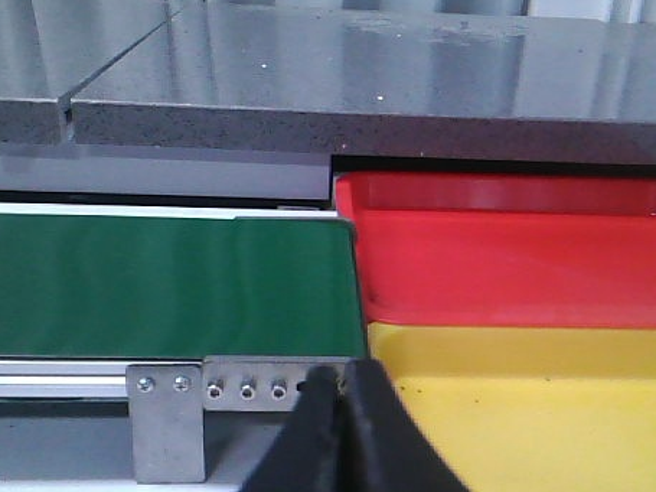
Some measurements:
Looking through the camera, the surface at x=492, y=26 is about 103 centimetres away.
Looking through the camera, the surface at x=61, y=117 is about 59 centimetres away.
Looking through the camera, the surface at x=304, y=322 is about 35 centimetres away.
Looking through the camera, the surface at x=482, y=116 is about 60 centimetres away.
Looking through the camera, the surface at x=343, y=296 is about 38 centimetres away.
